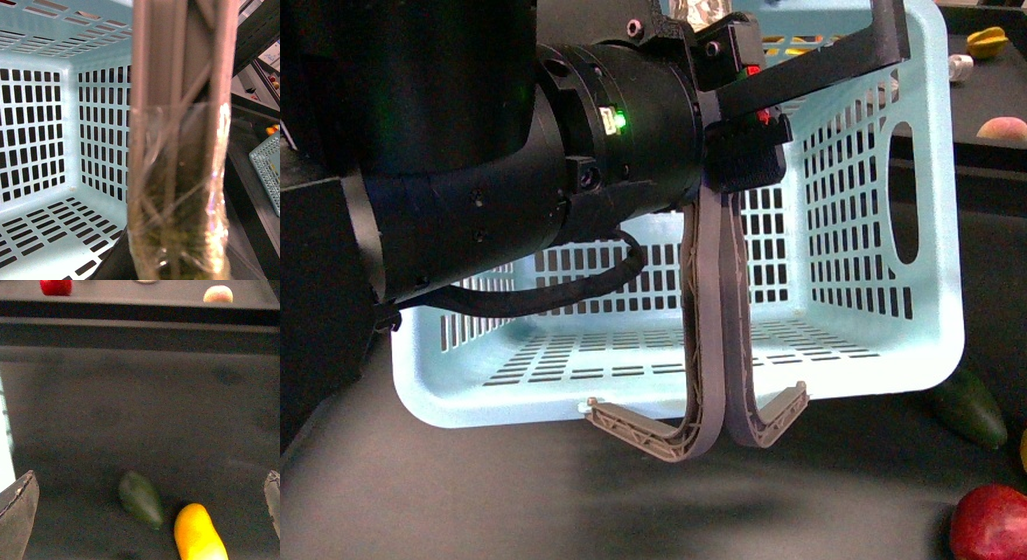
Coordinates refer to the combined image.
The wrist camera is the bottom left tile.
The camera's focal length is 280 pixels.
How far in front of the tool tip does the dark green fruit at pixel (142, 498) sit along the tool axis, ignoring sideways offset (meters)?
0.227m
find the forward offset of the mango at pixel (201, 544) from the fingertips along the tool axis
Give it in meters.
0.162m
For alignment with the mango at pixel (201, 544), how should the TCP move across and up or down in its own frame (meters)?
right: 0.098m, down: 0.270m
